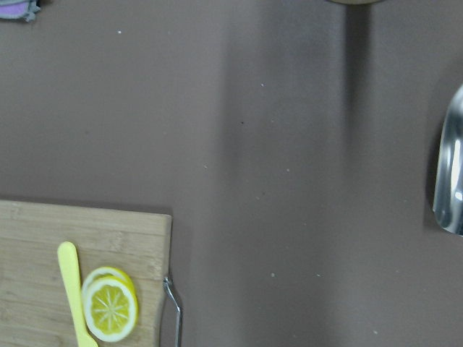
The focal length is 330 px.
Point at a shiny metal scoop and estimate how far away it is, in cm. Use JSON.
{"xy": [447, 207], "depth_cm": 28.3}
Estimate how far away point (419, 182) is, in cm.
30.4
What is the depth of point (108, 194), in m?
0.374
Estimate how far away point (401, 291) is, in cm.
30.0
